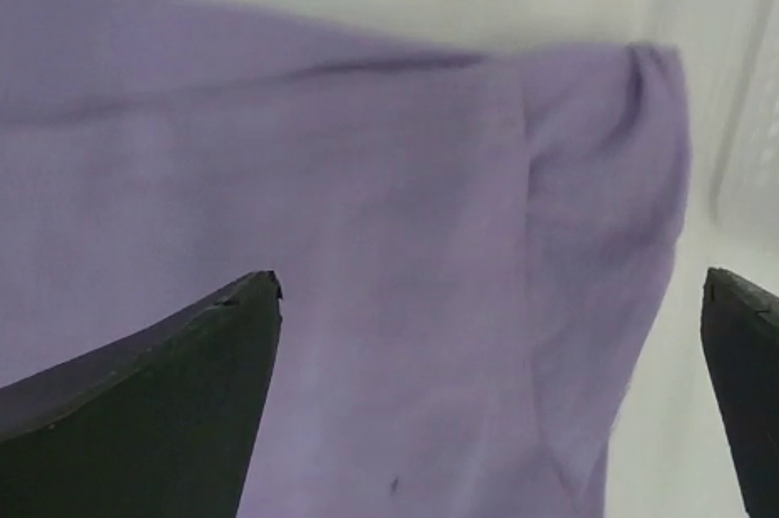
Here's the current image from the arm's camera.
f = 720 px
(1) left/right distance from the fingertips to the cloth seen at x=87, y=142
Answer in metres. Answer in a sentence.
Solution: The lateral offset of the cloth seen at x=87, y=142 from the gripper fingertips is 0.110m to the left.
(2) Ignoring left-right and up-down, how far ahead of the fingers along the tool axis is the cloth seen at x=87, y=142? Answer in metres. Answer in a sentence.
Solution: The approach depth from the fingertips to the cloth seen at x=87, y=142 is about 0.056m.
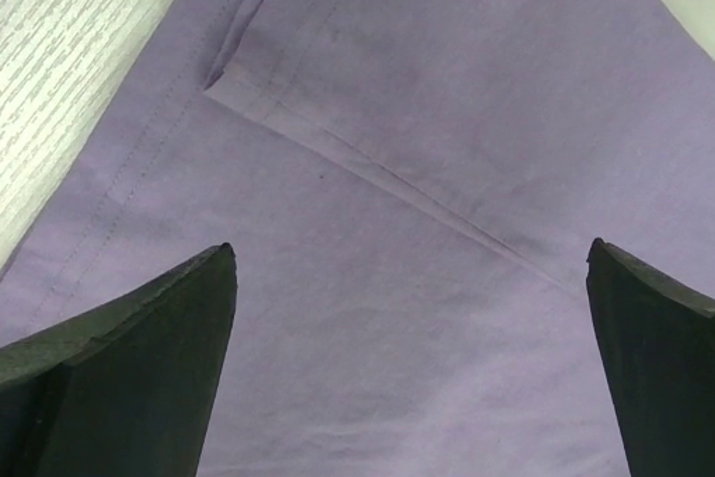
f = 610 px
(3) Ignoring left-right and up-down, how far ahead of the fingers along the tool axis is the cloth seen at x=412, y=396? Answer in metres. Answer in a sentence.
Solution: The approach depth from the fingertips to the cloth seen at x=412, y=396 is about 0.015m.
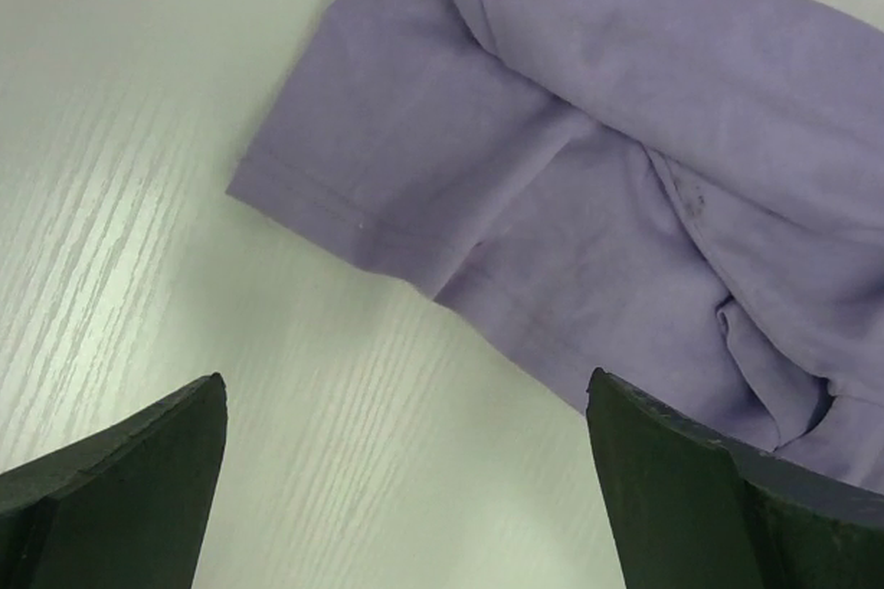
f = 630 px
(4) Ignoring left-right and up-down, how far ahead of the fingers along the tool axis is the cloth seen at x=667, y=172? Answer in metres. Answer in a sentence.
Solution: The approach depth from the fingertips to the cloth seen at x=667, y=172 is about 0.132m.
